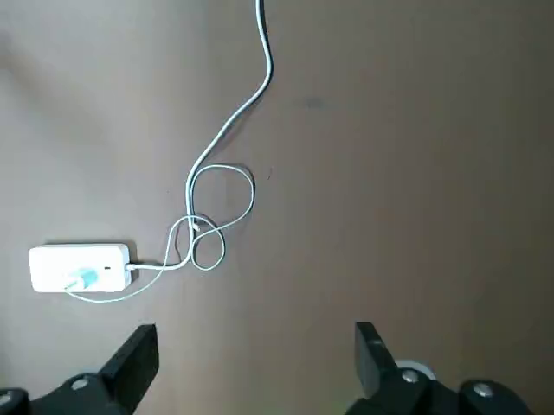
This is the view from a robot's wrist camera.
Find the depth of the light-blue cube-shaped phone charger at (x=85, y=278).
~24.3 inches.
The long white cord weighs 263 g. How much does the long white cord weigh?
The long white cord weighs 263 g.
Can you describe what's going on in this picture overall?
A white power strip with a small light-blue plug in it lies on a plain brownish-grey surface. White cords run from it, loop together and lead up out of view. Two black gripper fingers reach in from the bottom edge.
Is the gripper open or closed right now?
The gripper is open.
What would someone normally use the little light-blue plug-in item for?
Charging a phone or similar device
